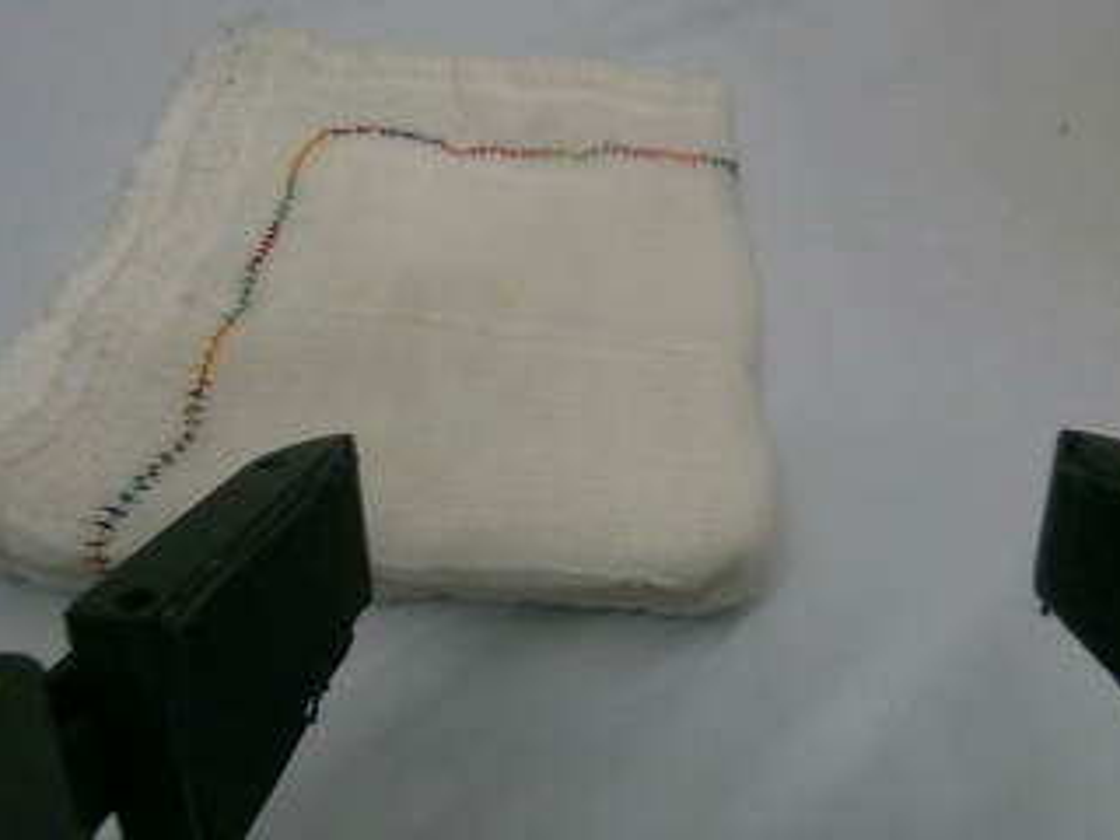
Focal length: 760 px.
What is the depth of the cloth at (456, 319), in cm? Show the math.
Real span ~ 15.2 cm
Edges: (51, 303), (757, 332)
Apparent span = sqrt((757 - 51)**2 + (332 - 303)**2) = 707 px
Depth = focal length * real span / apparent span = 760 * 15.2 / 707 = 16.3 cm
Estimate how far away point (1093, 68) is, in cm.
26.3
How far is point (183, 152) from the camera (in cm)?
18.9
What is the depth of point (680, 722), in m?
0.128
